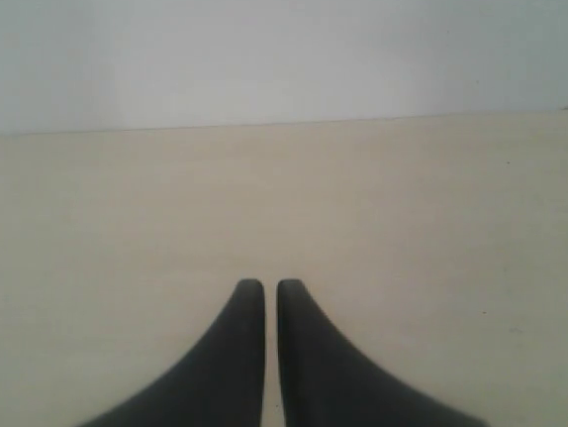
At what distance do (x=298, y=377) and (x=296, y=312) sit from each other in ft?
0.078

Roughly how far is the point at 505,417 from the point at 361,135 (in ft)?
1.331

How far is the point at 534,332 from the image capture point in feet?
1.147

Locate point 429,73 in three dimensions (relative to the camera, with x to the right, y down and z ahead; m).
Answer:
(0.188, -0.180, 0.632)

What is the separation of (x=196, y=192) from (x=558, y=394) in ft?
1.214

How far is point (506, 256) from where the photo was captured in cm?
42.0

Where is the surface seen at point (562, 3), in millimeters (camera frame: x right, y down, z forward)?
(329, -248, 583)

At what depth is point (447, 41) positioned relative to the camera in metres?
0.608

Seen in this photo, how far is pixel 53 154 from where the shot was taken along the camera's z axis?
63.0cm

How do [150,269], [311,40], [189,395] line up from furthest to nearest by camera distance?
[311,40]
[150,269]
[189,395]

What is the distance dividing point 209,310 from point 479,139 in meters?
0.412

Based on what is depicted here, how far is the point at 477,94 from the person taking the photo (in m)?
0.651

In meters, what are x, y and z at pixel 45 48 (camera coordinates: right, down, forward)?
(-0.301, -0.208, 0.606)

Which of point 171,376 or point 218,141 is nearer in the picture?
point 171,376

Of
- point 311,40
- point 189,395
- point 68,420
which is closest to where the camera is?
point 189,395

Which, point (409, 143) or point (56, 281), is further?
point (409, 143)

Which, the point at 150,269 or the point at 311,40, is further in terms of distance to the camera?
the point at 311,40

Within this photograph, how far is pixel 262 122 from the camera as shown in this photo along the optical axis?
0.671m

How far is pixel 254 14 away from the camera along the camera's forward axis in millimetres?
585

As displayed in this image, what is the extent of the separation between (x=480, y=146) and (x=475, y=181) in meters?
0.091

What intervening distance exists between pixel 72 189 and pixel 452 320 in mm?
419

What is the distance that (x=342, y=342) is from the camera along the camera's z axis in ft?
0.265

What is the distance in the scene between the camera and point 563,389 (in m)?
0.310
